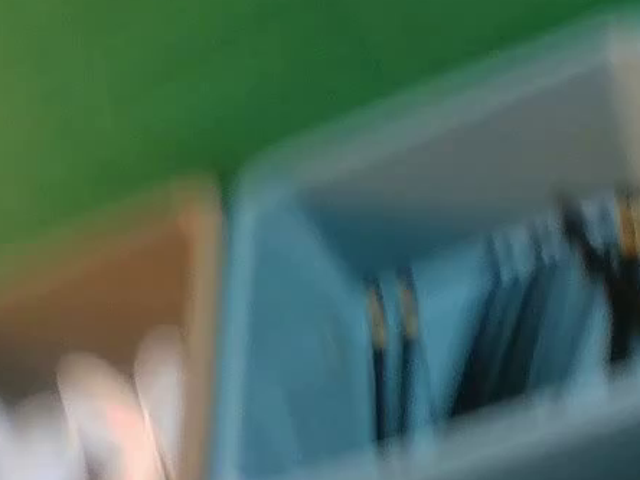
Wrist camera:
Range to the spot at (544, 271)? 646 mm
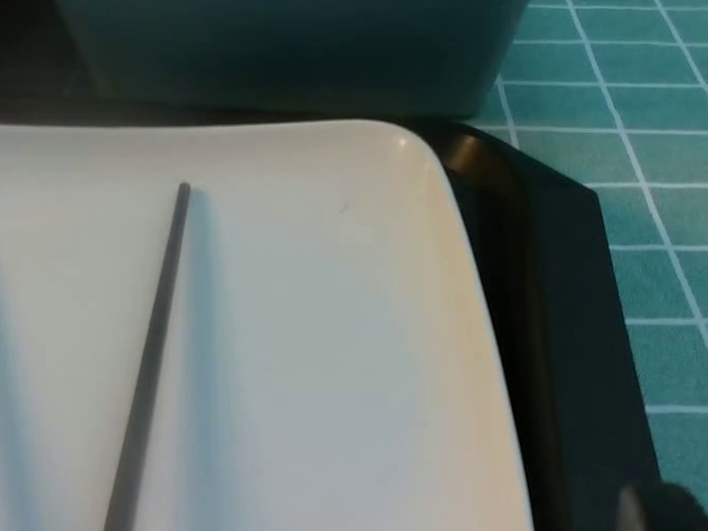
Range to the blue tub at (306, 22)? 369 mm
